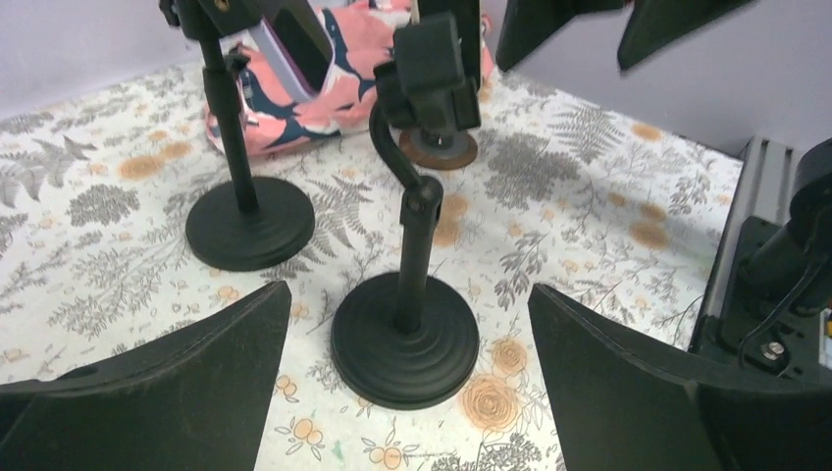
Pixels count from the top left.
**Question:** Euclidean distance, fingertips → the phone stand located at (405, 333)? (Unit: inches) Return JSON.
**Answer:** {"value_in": 6.4}

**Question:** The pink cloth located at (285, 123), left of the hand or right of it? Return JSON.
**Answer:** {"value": "left"}

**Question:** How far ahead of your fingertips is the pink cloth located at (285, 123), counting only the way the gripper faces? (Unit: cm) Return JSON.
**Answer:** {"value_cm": 30.2}

